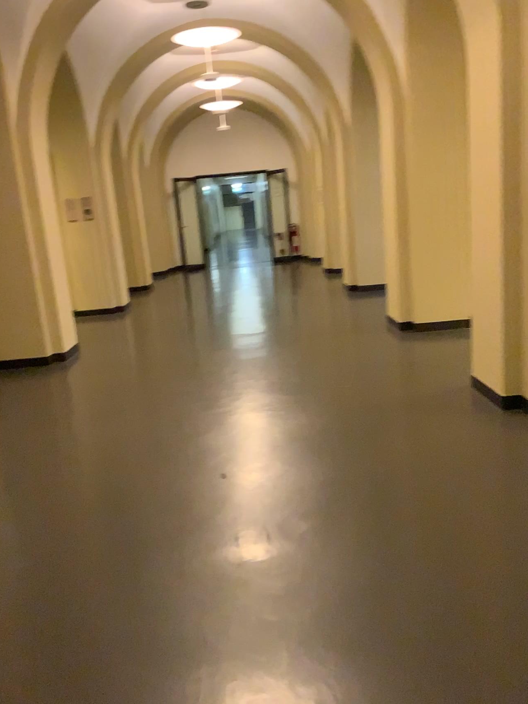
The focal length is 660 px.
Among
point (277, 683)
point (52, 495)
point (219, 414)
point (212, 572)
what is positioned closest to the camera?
point (277, 683)

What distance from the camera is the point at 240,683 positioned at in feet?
6.46

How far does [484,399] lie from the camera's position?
4295 mm

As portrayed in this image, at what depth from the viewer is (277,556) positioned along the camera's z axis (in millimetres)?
2649

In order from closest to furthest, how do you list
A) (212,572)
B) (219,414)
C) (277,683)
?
(277,683)
(212,572)
(219,414)

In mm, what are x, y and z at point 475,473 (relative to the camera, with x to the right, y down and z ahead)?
(1048, 600, 3256)

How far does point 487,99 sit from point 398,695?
330 centimetres

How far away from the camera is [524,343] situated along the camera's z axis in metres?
3.98

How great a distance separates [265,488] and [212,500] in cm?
27

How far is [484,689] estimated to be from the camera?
1.86 m

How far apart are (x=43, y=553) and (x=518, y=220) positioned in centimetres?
312

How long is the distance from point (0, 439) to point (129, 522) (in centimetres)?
174

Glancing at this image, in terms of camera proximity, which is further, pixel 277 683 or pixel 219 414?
pixel 219 414

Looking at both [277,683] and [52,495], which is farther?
[52,495]

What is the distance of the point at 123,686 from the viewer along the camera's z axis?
2.00 m

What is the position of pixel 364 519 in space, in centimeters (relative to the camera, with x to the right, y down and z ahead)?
(44, 73, 288)

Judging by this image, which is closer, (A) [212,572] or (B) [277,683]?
(B) [277,683]

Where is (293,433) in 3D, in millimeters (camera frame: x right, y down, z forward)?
(180, 497, 4027)

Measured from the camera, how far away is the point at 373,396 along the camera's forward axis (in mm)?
4545

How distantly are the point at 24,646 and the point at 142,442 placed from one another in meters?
1.93

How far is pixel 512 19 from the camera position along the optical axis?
145 inches

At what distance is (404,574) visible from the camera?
2.44 m

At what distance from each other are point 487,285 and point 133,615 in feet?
9.44
